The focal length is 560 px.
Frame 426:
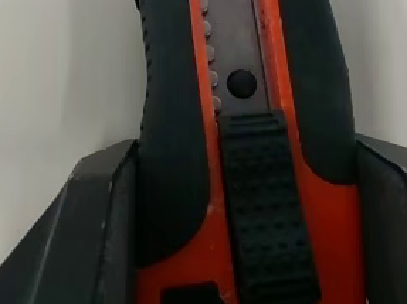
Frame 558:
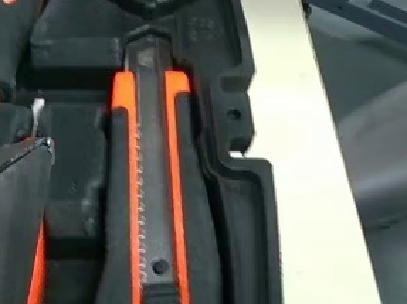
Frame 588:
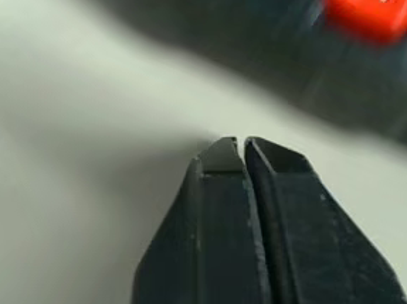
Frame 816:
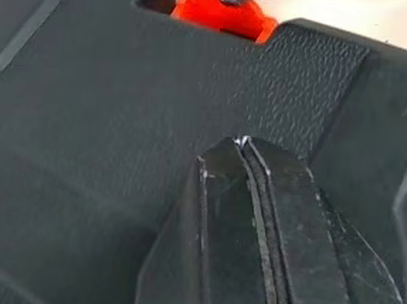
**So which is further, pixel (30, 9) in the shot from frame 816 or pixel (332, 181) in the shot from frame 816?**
Pixel (30, 9) in the shot from frame 816 is farther.

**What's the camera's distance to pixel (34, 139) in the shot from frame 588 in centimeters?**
10.9 centimetres.

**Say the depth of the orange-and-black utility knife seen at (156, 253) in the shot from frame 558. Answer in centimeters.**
I'd estimate 17.1 centimetres.

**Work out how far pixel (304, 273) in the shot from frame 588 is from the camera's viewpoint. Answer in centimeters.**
I'd estimate 6.4 centimetres.

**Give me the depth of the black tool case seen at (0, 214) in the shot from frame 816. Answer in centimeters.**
Depth: 11.8 centimetres.

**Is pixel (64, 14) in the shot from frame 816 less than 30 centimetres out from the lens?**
Yes.

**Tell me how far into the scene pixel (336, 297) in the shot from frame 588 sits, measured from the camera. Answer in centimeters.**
Maybe 6.2 centimetres.

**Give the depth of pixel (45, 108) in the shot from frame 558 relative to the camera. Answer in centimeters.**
Close to 19.6 centimetres.

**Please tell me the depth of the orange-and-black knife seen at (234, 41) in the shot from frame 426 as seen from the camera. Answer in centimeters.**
9.6 centimetres from the camera.

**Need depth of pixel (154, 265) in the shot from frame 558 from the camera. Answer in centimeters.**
16.9 centimetres or so.

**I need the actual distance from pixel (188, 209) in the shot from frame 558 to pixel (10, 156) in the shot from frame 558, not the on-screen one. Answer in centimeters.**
Around 9.8 centimetres, point to point.

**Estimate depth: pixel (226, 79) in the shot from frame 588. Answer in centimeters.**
12.0 centimetres or so.

